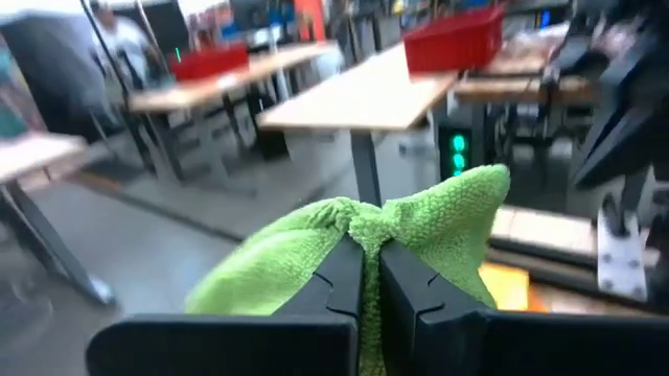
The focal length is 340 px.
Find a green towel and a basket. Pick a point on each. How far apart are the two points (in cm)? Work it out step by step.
Green towel: pixel (437, 220), depth: about 10.8 cm
Basket: pixel (456, 43), depth: about 163.9 cm
Difference across the image: about 91.2 cm
Depth difference = 163.9 - 10.8 = 153.1 cm
Distance = sqrt(difference across the image^2 + depth difference^2) = sqrt(91.2^2 + 153.1^2) = 178.2 cm
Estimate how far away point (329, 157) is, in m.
3.265
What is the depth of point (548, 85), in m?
1.301
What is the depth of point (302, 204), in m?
2.614
